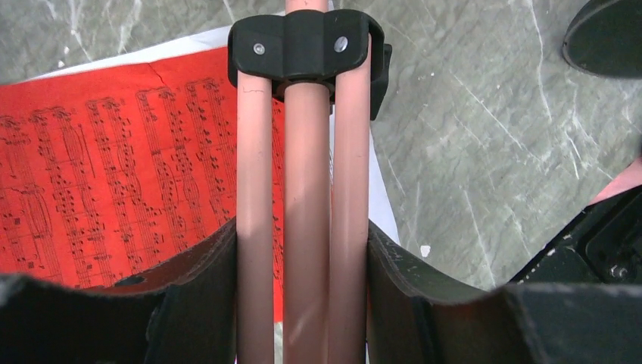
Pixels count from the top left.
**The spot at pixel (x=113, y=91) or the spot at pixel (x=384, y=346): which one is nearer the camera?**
The spot at pixel (x=384, y=346)

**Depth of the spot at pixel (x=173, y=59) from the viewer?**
0.235 metres

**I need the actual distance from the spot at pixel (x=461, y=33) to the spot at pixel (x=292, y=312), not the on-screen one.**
0.247 metres

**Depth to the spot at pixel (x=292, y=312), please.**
0.122 metres

